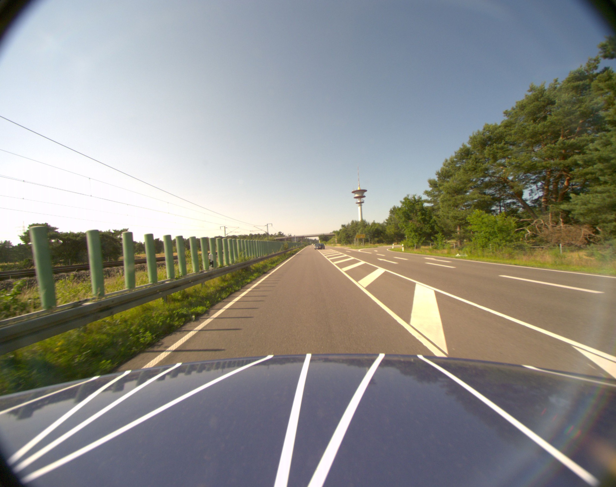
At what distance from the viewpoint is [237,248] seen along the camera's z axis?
38.8 ft

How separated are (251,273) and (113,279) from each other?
36.8ft

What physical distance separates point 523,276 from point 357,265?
27.5ft

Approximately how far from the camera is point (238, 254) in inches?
463

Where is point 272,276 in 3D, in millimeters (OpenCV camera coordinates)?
(-1893, 1586, 11146)

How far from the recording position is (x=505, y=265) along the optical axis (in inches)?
507

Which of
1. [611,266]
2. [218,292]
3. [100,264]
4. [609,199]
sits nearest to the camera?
[100,264]

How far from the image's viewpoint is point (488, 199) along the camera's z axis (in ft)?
77.4

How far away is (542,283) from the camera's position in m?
7.78

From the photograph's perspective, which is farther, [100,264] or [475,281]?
[475,281]

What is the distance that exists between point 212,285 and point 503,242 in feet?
68.1

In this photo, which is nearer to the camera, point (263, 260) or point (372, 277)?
point (372, 277)

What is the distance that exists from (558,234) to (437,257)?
11595mm

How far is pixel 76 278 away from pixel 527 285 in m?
22.8

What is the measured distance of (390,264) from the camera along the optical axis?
49.6 feet

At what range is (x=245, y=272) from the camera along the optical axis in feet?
38.3

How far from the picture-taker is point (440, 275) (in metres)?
9.97

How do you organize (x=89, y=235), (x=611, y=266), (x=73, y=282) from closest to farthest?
1. (x=611, y=266)
2. (x=73, y=282)
3. (x=89, y=235)

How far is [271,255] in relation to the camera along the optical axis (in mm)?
18943

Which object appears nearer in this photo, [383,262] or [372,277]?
[372,277]

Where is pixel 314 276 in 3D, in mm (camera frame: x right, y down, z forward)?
(251, 1529, 10918)

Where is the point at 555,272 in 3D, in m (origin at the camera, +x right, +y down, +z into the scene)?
(11.25, 1.22, 9.87)

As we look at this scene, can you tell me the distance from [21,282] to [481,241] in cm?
3008
